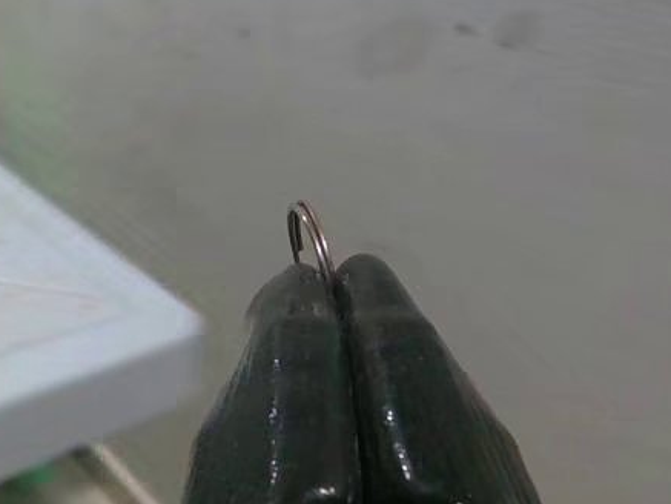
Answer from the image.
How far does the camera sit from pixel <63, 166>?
0.890 m from the camera.

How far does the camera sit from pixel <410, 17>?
0.455 m from the camera.

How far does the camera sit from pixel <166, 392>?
0.314 m from the camera.

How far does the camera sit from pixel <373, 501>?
0.061 m from the camera.

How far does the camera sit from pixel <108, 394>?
0.285 m from the camera.

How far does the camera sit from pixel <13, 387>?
0.253 m from the camera.

